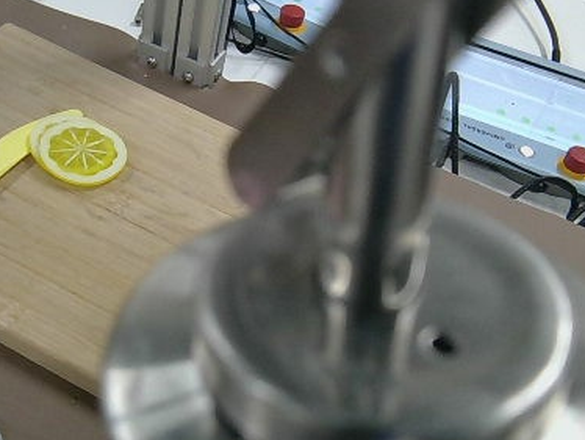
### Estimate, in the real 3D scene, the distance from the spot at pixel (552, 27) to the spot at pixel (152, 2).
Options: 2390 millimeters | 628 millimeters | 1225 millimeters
628 millimeters

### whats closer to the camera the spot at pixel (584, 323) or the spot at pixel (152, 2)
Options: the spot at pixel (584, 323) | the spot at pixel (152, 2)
the spot at pixel (584, 323)

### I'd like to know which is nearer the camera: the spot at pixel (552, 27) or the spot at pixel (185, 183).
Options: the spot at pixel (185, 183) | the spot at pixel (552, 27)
the spot at pixel (185, 183)

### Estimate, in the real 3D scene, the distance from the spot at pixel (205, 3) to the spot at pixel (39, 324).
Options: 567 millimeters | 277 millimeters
277 millimeters

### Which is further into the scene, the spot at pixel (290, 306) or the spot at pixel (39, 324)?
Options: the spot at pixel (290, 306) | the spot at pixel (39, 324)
the spot at pixel (39, 324)

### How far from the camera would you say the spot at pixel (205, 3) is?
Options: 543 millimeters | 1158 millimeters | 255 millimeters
543 millimeters

